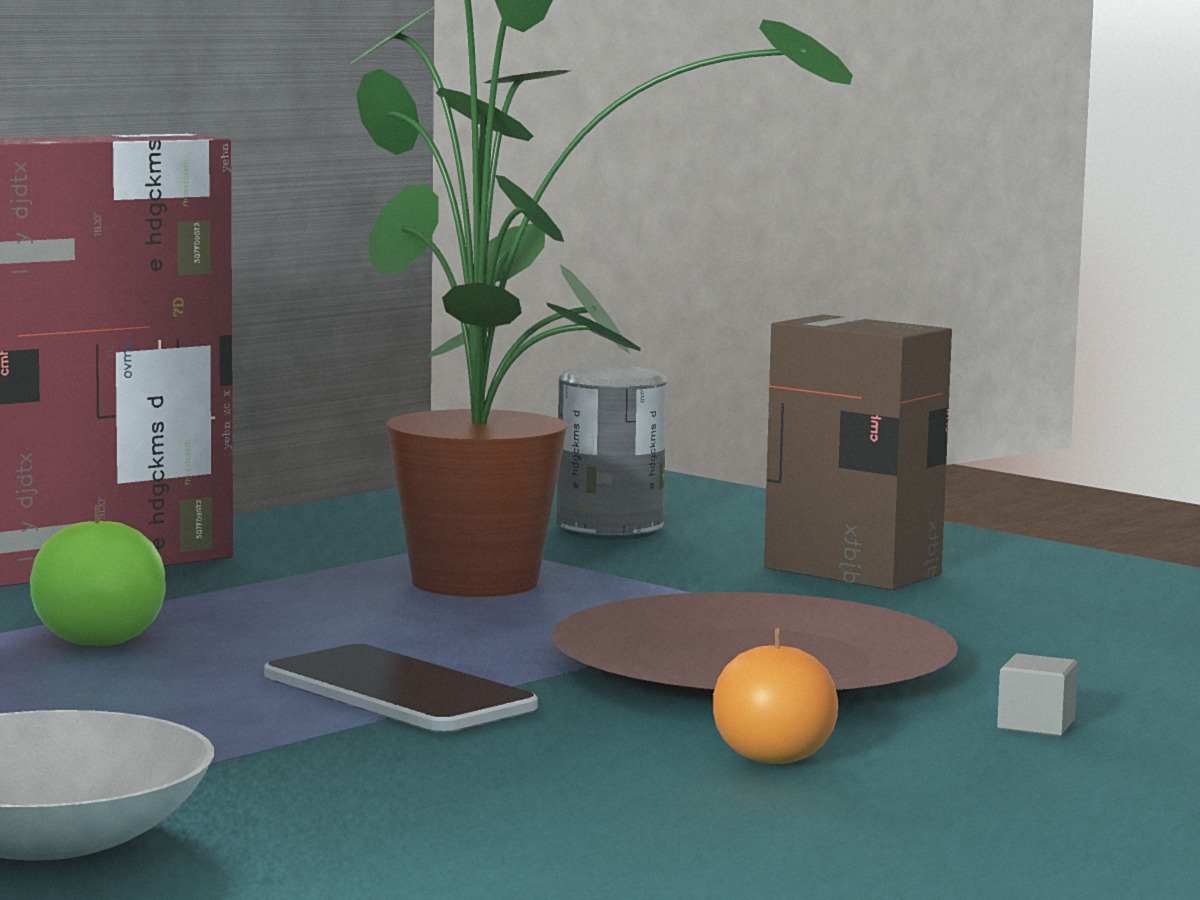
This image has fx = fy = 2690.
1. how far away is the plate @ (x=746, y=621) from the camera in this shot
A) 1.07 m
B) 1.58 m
B
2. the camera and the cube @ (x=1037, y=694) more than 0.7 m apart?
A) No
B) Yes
B
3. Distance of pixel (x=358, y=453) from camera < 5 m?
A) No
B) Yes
B
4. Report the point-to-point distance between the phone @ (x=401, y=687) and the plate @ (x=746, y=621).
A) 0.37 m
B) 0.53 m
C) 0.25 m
C
